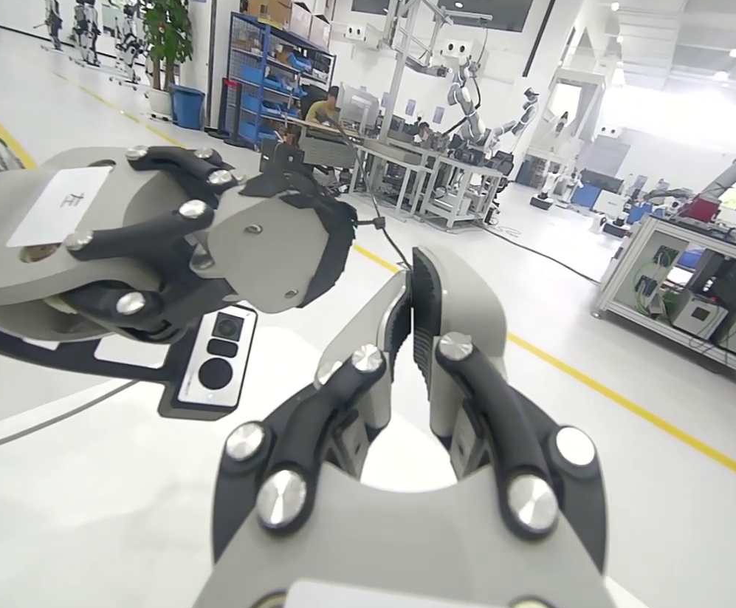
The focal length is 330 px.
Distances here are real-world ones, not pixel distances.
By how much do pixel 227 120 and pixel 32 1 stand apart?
3.137 meters

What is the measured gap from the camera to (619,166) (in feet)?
16.118

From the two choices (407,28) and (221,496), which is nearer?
(221,496)

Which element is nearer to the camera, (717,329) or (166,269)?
(166,269)

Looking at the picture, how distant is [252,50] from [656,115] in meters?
6.270

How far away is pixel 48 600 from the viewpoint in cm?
27.0

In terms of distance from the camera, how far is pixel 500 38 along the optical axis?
15.795 feet

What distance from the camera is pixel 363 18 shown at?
5472mm

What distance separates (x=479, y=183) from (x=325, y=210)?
430.8 centimetres

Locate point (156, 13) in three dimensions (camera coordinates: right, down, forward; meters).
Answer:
(-2.602, -3.634, 4.084)

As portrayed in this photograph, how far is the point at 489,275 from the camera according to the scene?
9.456 feet

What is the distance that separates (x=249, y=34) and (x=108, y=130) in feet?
6.812

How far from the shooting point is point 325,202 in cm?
11.7

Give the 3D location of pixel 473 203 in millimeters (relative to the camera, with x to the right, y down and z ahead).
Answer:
(1411, -1337, 4072)

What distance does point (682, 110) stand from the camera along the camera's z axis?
433.2 cm

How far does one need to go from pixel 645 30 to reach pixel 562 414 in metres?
6.265

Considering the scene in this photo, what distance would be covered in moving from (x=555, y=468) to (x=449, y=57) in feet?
16.436

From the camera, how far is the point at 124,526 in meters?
0.314

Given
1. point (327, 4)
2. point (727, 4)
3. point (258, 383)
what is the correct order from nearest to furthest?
point (258, 383) → point (727, 4) → point (327, 4)

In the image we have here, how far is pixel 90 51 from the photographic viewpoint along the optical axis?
16.567ft

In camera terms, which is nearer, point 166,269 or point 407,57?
point 166,269

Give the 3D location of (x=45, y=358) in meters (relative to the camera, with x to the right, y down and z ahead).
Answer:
(-0.154, 0.024, 0.186)

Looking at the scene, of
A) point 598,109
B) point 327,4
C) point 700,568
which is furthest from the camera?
point 327,4
